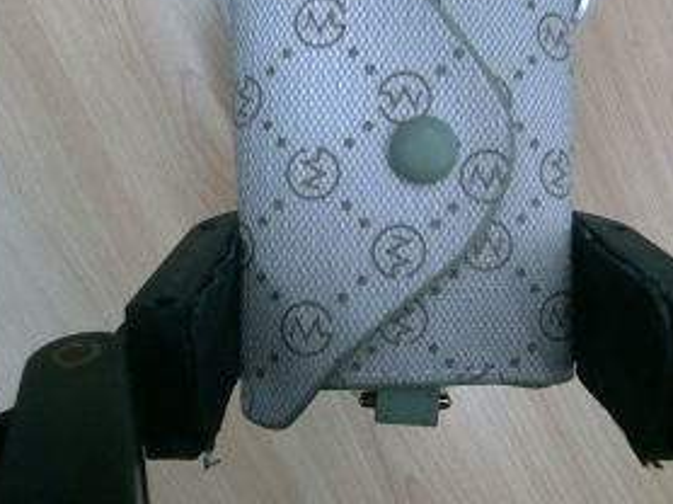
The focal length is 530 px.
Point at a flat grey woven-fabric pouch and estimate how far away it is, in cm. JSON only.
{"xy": [400, 151], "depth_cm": 8.2}
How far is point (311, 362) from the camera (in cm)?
8.5
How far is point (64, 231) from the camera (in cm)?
21.8
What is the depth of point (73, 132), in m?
0.22
